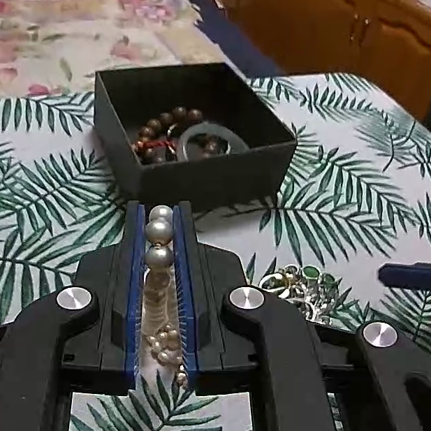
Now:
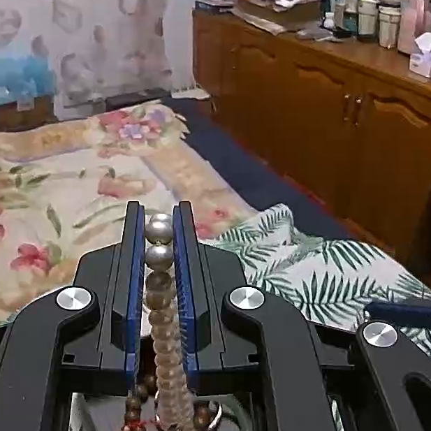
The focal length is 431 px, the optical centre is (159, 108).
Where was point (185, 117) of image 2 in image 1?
[200, 8]
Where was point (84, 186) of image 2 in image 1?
[98, 47]
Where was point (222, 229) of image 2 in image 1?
hidden
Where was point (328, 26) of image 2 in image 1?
out of view
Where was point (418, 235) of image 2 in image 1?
hidden
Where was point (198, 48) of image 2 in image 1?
out of view
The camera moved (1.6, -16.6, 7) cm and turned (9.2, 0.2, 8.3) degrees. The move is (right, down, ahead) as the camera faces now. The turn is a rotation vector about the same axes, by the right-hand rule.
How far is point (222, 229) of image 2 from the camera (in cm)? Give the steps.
Same point in image 1: hidden, so can't triangulate
Depth ≈ 96.5 cm
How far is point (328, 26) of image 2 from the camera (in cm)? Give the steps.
Same point in image 1: out of view, so can't triangulate
Depth ≈ 171.8 cm
